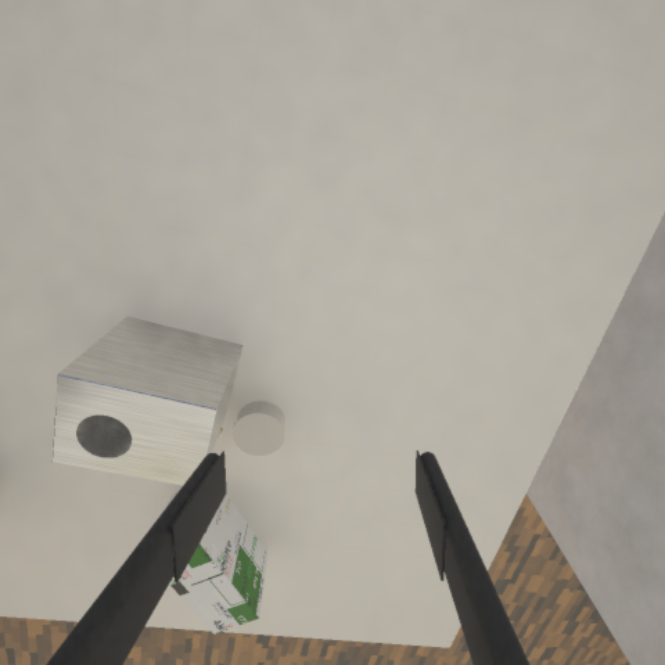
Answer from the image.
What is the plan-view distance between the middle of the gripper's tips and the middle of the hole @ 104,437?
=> 11.6 cm.
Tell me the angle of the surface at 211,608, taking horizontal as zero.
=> 0°.
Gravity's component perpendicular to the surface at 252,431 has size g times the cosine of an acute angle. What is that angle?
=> 0°.
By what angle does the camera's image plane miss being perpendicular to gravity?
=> 23°.
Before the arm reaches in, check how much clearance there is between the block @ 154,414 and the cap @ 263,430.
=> 0.8 cm.
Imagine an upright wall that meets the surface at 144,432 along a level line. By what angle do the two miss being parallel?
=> 90°.
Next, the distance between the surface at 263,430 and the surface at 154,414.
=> 9.3 cm.
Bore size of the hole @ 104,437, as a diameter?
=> 2.7 cm.
